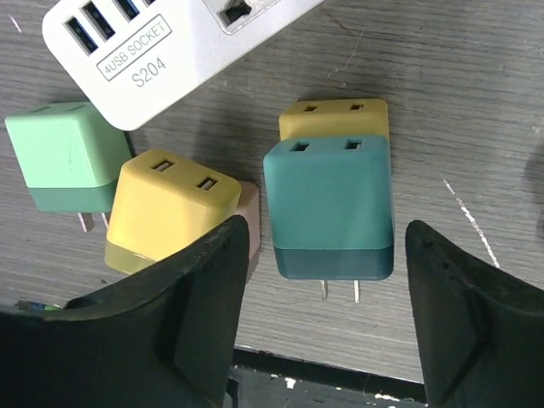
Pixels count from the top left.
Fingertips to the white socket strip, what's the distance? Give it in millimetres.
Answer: 83
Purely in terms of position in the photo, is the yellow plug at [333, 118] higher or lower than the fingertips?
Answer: higher
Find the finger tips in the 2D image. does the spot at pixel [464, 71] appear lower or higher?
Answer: higher
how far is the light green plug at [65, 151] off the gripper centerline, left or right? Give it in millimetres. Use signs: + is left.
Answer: +109
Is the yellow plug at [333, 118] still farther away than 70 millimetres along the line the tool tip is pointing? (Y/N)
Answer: N
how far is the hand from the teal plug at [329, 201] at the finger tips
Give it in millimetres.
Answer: 20
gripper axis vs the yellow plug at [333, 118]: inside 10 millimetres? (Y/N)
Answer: N
